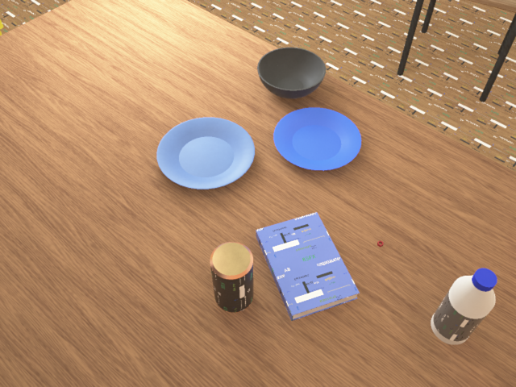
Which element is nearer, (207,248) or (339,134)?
(207,248)

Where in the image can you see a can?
(232, 276)

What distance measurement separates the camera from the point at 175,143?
3.515 ft

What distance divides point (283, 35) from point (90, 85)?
1.534m

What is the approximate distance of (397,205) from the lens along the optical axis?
0.986m

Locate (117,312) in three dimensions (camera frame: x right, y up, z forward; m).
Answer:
(-0.235, -0.198, 0.845)

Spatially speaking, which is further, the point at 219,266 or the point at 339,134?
the point at 339,134

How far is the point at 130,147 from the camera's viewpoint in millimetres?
1079

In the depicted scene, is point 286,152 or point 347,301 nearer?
point 347,301

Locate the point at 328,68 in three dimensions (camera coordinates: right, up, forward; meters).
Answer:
(0.331, 0.584, 2.375)

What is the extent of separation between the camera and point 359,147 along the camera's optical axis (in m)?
1.054

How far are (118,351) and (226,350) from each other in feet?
0.562

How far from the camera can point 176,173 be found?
1.017m

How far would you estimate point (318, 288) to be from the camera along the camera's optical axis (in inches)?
33.47

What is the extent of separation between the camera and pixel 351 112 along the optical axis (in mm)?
1149

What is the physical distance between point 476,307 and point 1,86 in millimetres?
1116

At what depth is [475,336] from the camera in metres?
0.822

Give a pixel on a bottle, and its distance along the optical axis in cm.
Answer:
(464,306), 72.6 cm

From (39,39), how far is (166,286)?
820 mm
